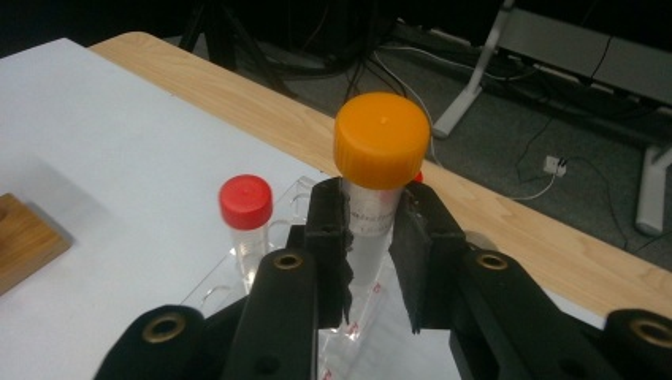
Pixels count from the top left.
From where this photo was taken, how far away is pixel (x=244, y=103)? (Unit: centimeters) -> about 41.5 cm
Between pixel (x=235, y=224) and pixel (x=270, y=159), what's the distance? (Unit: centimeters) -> about 20.1 cm
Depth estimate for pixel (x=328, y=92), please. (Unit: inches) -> about 59.6 in
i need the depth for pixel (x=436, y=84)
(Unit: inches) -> about 64.4 in
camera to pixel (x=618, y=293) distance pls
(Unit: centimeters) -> about 28.6 cm
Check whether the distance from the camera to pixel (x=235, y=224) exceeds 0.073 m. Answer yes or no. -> yes
